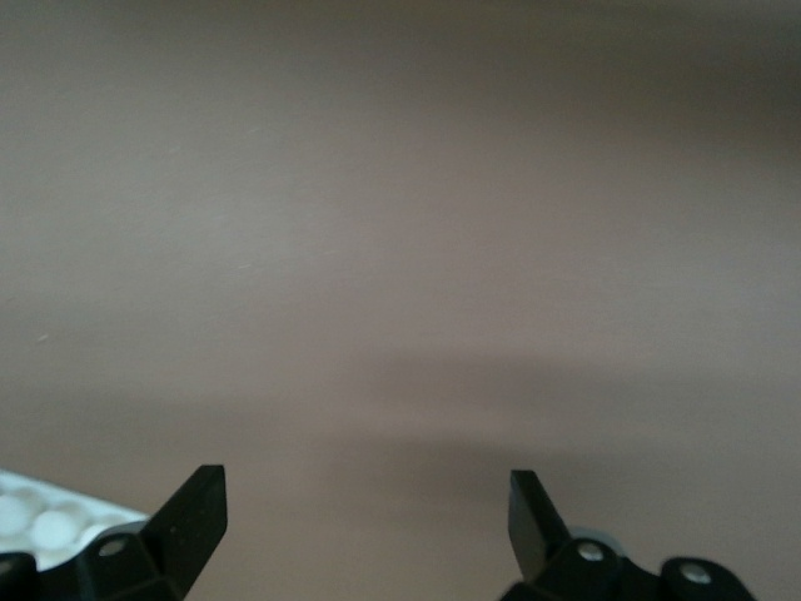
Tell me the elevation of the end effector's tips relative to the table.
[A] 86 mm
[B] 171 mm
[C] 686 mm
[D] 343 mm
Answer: [B]
